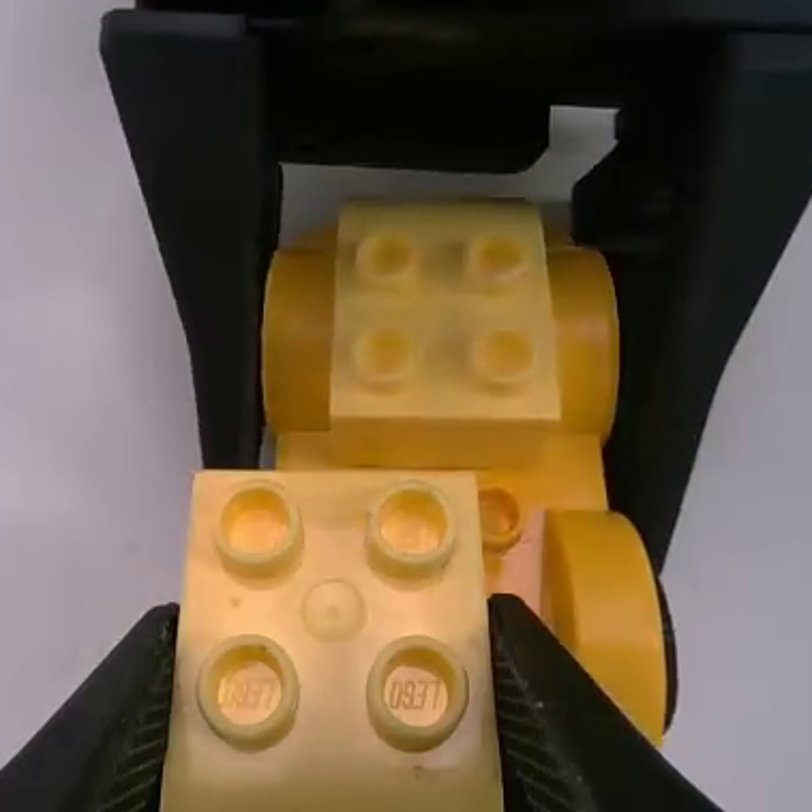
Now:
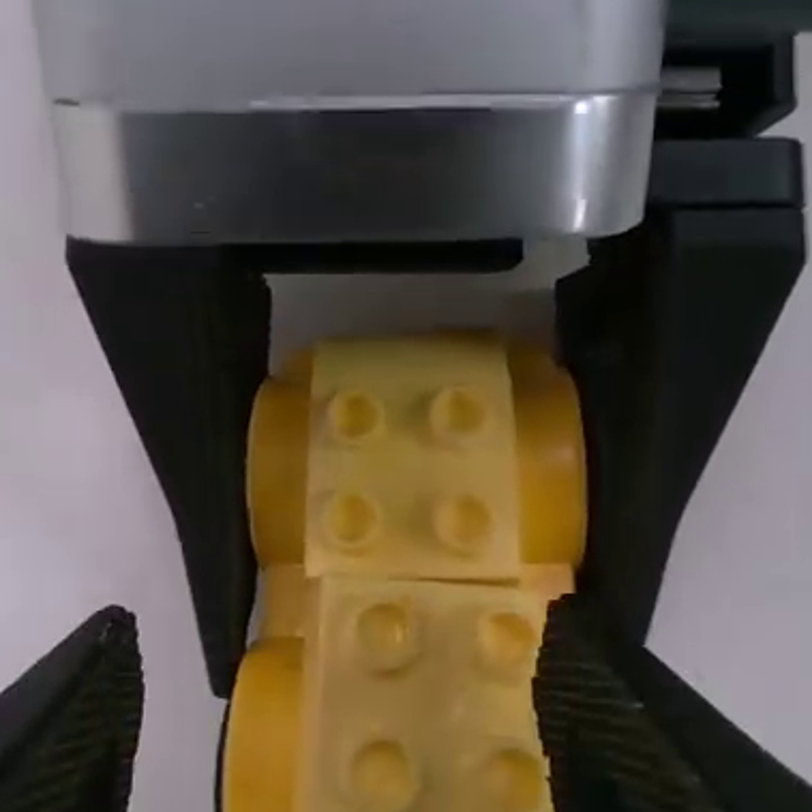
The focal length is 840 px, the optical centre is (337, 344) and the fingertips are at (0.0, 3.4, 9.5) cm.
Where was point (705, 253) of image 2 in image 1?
[763, 80]
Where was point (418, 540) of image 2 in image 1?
[455, 377]
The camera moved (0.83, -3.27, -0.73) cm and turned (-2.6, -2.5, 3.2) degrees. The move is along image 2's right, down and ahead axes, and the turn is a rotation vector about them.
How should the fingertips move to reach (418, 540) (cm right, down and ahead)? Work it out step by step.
Match in image 1: (455, 377)
Lens distortion: small
With the camera's turn undone = (455, 377) rotated by (2.6, 2.5, -3.2) degrees = (493, 331)
Disparity in y = 331 - 540 = -209 px
Pixels from centre = 331 - 344 = -13 px
Depth = (focal length · move down - pixels from centre · move ahead) / disparity = (840 · (-3.27) - (-13) · (-0.73)) / (-209) = (-2746.8 - 9.49) / (-209) = -2756.29 / (-209) = 13.2 cm
Right of the camera = (x - centre x) · depth / focal length = (418 - 337) · 13.2 / 840 = 1.3 cm
Down from the camera = (y - centre y) · depth / focal length = (540 - 344) · 13.2 / 840 = 3.1 cm
From the fingertips = (right, down, depth) - fingertips = (1.3, 3.1, 13.2) - (0.0, 3.4, 9.5) = (1.3, -0.3, 3.7) cm
Between the fingers? no
